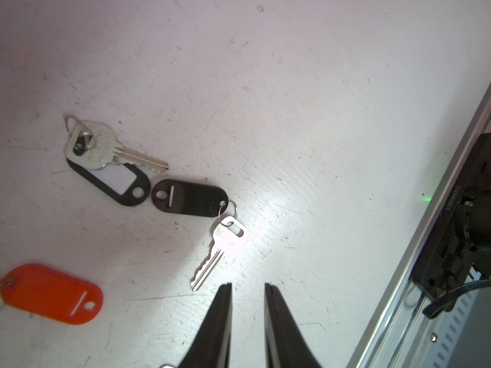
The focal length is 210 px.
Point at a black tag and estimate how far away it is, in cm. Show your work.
Position in the image: (177, 197)
Opposite edges: (152, 193), (227, 205)
Apparent size = sqrt((227 - 152)**2 + (205 - 193)**2) = 76 px
Real size ~ 5.0 cm
Distance = focal length * real size / apparent size = 210 * 5.0 / 76 = 13.8 cm
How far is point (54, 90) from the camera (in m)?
0.114
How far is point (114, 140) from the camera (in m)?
0.123
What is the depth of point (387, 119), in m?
0.200
